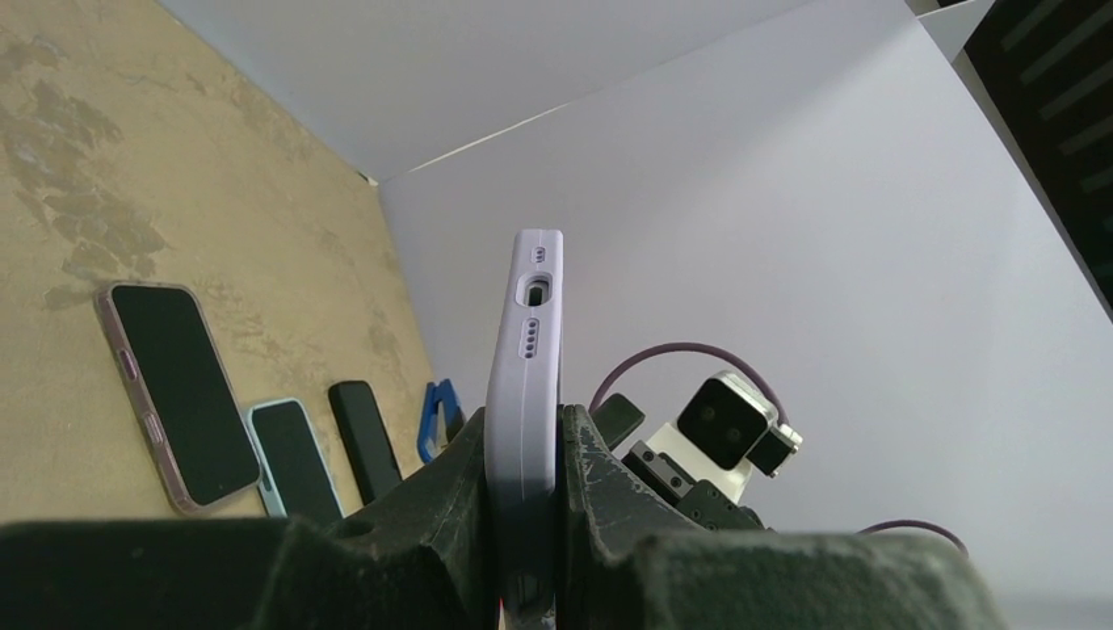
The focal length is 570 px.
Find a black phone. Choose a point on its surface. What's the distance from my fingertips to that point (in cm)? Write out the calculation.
Where the fingertips would meet: at (535, 416), depth ~ 14.8 cm
Black phone: at (156, 328), depth ~ 35.5 cm
Forward = object depth - fingertip depth = 35.5 - 14.8 = 20.7 cm
Right of the fingertips ~ -25.2 cm
Down from the fingertips ~ -2.0 cm
Total distance = sqrt(forward**2 + right**2 + down**2) = sqrt(20.7**2 + (-25.2)**2 + (-2.0)**2) = 32.7 cm
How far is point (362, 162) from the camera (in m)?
0.89
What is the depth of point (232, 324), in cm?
44.5
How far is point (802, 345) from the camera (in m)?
0.82
